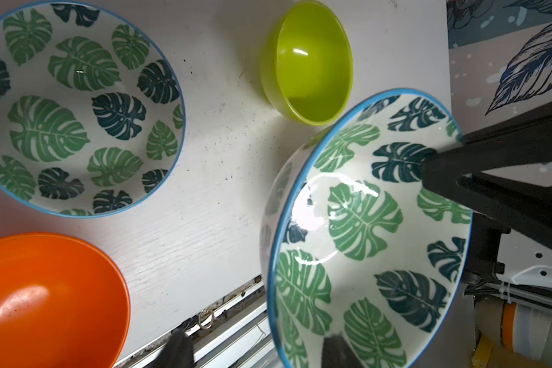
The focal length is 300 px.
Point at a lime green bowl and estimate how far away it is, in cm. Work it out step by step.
Position in the image: (305, 62)
Edges: (289, 117), (331, 11)
Apparent size = sqrt((331 - 289)^2 + (117 - 11)^2) = 114 px
Physical size ≈ 11.4 cm
Depth = focal length * physical size / apparent size = 300 * 11.4 / 114 = 30.0 cm
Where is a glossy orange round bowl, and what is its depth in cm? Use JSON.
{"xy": [4, 337], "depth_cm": 19.2}
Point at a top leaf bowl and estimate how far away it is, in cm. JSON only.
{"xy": [69, 99], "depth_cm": 21.0}
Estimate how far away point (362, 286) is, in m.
0.164
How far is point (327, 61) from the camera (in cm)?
32.5
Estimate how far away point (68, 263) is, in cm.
19.5
